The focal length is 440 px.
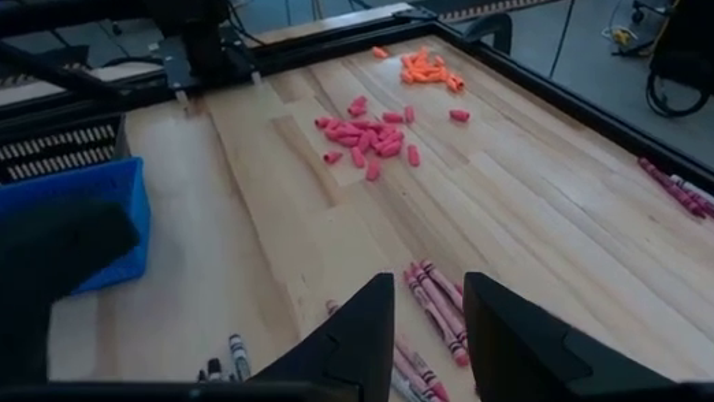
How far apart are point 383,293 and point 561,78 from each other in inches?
99.10

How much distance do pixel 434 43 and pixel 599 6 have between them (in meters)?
3.03

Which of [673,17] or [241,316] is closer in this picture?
[241,316]

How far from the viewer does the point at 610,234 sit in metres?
0.37

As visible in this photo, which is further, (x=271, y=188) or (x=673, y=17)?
(x=673, y=17)

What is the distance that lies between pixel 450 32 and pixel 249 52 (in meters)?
0.32

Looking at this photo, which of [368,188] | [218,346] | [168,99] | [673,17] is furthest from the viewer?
[673,17]

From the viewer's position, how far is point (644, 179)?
0.42m

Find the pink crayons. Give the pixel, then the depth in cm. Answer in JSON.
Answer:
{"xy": [435, 302], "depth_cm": 33.0}

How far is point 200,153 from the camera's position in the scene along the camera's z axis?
53.4 centimetres

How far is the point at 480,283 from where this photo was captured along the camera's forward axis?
0.307 feet

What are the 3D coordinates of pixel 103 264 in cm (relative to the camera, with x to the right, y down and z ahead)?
(-9.4, 2.4, 17.1)

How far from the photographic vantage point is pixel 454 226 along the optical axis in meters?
0.40

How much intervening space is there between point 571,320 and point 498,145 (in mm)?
230

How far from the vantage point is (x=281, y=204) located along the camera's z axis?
44.7cm

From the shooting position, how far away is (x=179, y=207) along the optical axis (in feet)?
1.51

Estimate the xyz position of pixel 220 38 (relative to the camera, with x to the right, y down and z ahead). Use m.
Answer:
(-0.195, -0.233, 0.659)

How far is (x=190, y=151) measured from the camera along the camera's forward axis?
541 mm
